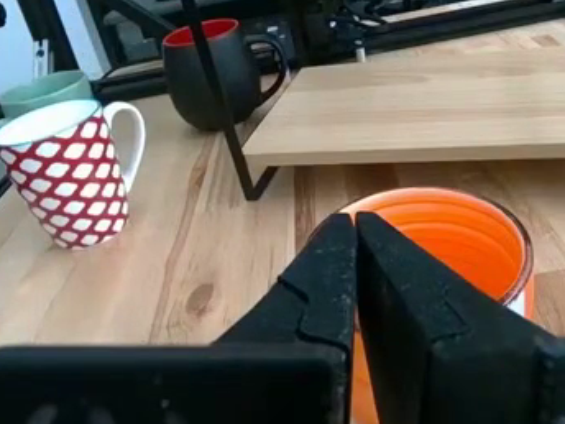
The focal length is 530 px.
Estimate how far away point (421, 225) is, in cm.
24.2
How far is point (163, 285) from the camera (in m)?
0.379
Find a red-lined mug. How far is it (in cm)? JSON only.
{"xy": [55, 147], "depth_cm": 39.0}
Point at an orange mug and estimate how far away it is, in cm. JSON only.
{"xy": [452, 222], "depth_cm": 23.6}
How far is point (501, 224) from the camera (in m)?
0.212
